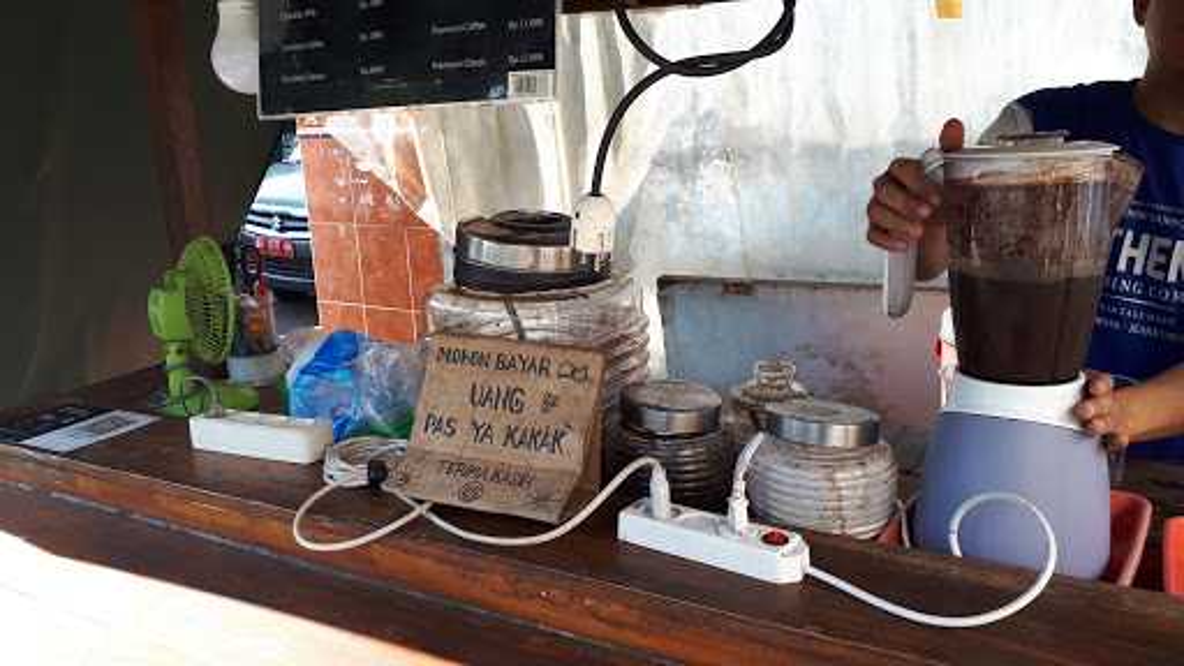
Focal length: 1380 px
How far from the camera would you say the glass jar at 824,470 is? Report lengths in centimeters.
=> The glass jar at 824,470 sits about 126.3 cm away.
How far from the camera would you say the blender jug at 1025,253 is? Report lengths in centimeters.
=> The blender jug at 1025,253 sits about 121.8 cm away.
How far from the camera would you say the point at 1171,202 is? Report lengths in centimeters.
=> The point at 1171,202 sits about 168.8 cm away.
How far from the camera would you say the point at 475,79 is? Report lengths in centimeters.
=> The point at 475,79 sits about 176.8 cm away.
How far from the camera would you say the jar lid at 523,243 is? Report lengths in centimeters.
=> The jar lid at 523,243 sits about 143.1 cm away.
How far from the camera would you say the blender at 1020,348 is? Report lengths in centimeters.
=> The blender at 1020,348 sits about 120.6 cm away.
